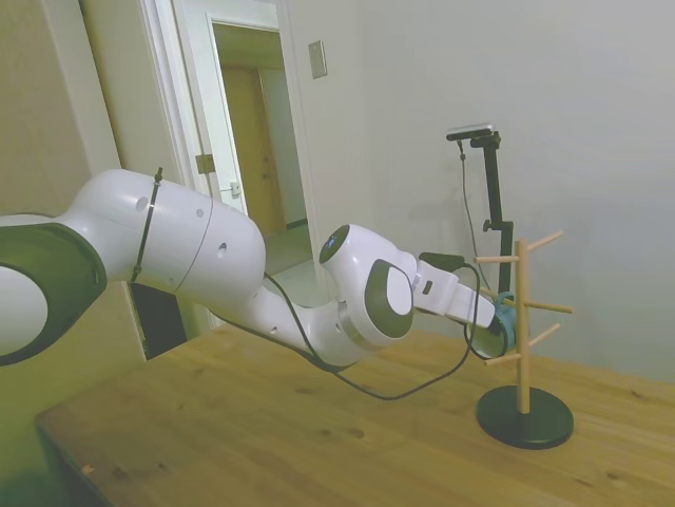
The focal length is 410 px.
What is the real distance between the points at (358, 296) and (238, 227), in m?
0.180
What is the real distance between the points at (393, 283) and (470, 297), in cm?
11.3
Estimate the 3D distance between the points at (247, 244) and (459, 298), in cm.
31.0
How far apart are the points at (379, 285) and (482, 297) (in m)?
0.161
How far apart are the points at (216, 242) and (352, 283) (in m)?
0.196
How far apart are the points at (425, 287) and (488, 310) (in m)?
0.097
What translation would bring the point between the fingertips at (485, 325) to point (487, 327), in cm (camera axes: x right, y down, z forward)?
-2.1, -0.9, -6.8
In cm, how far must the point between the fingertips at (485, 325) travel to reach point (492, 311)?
15.0
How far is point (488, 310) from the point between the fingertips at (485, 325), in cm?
15.4
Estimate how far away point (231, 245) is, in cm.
46.0
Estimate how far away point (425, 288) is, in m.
0.604
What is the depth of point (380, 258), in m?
0.577
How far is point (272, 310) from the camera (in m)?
0.605
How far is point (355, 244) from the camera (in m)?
0.564
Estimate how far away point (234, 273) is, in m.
0.464
